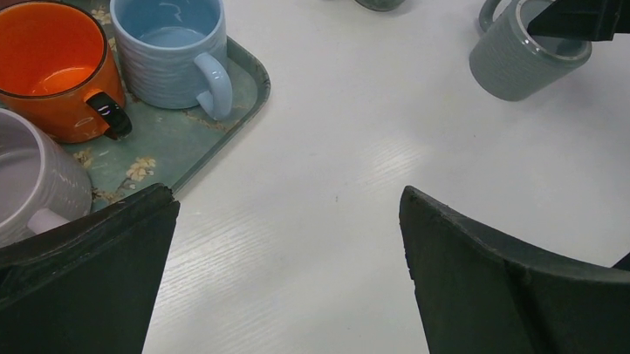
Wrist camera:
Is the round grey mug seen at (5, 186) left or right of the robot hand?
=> left
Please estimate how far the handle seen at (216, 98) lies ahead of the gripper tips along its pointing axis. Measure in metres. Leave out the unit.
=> 0.147
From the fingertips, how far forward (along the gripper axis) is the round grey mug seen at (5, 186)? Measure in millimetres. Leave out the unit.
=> 85
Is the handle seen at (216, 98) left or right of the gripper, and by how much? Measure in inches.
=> 2.5 to the left
